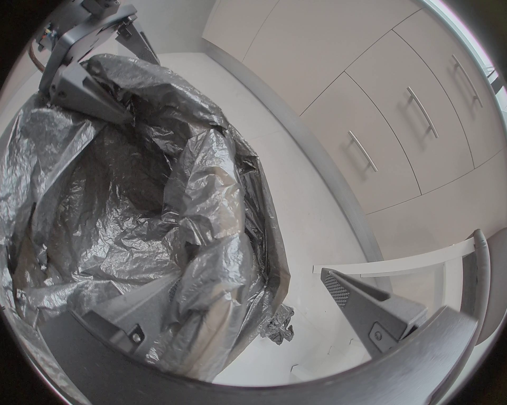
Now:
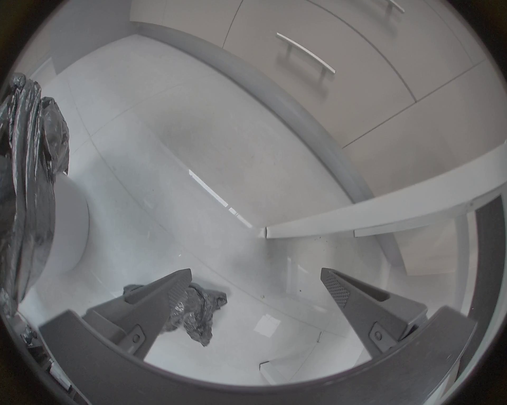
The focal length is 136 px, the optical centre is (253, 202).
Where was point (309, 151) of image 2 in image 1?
[339, 209]
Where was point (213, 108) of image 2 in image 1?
[285, 168]
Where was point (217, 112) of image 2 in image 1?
[288, 172]
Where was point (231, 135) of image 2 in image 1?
[297, 195]
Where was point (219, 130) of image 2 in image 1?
[290, 190]
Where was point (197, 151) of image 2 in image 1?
[278, 205]
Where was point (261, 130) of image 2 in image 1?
[313, 191]
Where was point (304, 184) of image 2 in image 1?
[335, 236]
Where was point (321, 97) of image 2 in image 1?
[361, 180]
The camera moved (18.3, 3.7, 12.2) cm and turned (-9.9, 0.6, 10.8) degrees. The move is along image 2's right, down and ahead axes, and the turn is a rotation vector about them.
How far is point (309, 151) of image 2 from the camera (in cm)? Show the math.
In image 1: (339, 209)
Lens distortion: too large to triangulate
Estimated depth: about 43.0 cm
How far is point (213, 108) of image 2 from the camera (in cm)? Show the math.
In image 1: (285, 168)
Lens distortion: too large to triangulate
Estimated depth: about 31.6 cm
